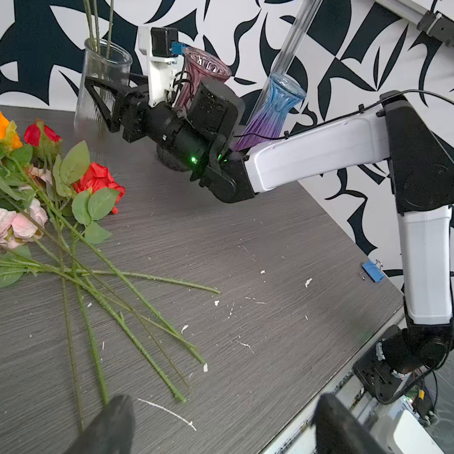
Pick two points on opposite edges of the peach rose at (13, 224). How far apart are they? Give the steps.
Physical size ~ 4.6 cm
Opposite edges: (10, 210), (19, 245)
Apparent size = sqrt((19 - 10)**2 + (245 - 210)**2) = 36 px
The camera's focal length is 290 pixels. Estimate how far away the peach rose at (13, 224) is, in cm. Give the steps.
Distance = focal length * physical size / apparent size = 290 * 4.6 / 36 = 37.1 cm
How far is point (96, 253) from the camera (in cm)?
40.8
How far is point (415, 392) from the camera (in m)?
0.532
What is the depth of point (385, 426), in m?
0.420
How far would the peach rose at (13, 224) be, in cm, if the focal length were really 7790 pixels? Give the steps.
Distance = focal length * physical size / apparent size = 7790 * 4.6 / 36 = 995.4 cm
